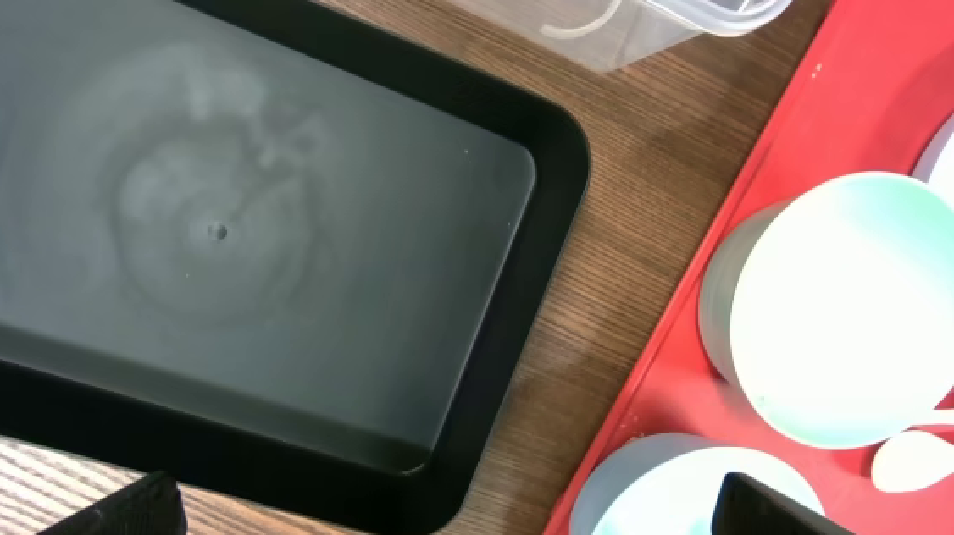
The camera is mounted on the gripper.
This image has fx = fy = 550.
- Nudging the white cup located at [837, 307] sideways with fingers on its right side in the camera's view: toward the gripper or away from the gripper?
- toward the gripper
- Say someone nudges the red tray located at [898, 60] straight toward the middle of the picture. Would it slide left or right?
- left
